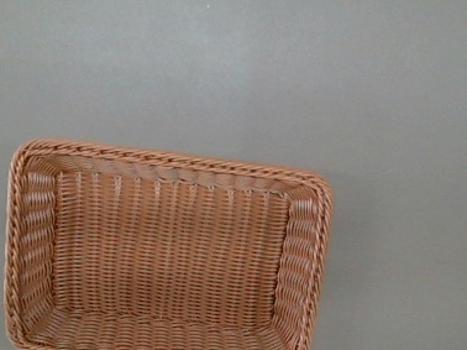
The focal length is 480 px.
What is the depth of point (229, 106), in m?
0.547
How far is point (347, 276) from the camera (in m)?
0.592
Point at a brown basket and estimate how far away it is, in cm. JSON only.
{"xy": [153, 259], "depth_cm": 57.6}
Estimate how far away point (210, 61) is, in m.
0.536
